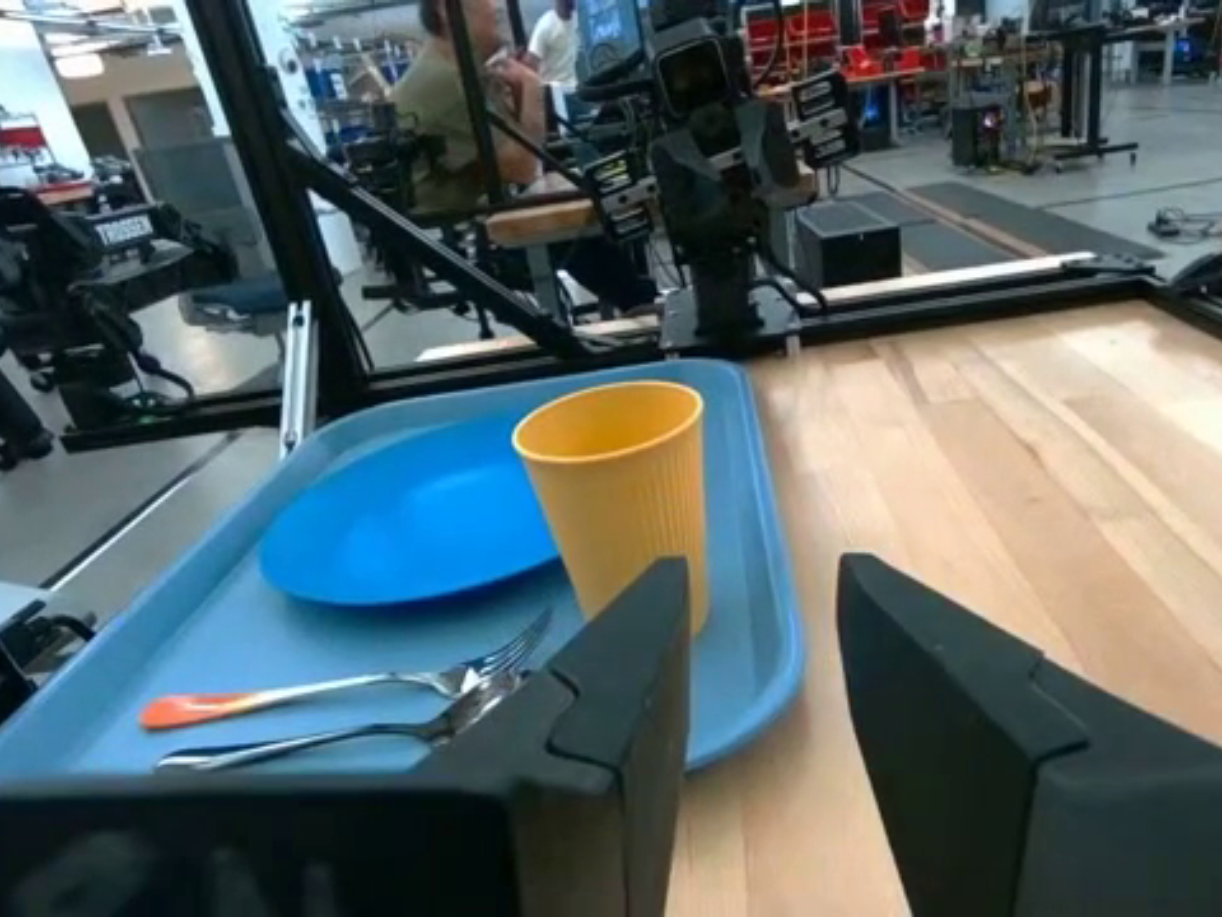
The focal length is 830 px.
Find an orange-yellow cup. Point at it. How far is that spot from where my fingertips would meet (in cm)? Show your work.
Where the fingertips would meet: pixel (777, 600), depth ~ 10.9 cm
Orange-yellow cup: pixel (635, 526), depth ~ 33.5 cm
Ahead = object depth - fingertip depth = 33.5 - 10.9 = 22.6 cm
Right of the fingertips ~ -3.6 cm
Down from the fingertips ~ 0.8 cm
Distance = sqrt(ahead**2 + right**2 + down**2) = sqrt(22.6**2 + (-3.6)**2 + 0.8**2) = 22.9 cm
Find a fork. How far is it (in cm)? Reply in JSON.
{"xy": [176, 711], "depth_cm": 37.6}
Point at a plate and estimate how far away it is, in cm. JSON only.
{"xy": [421, 523], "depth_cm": 53.5}
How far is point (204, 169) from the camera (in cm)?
327.1
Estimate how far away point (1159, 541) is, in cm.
39.6
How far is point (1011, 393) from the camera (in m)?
0.582
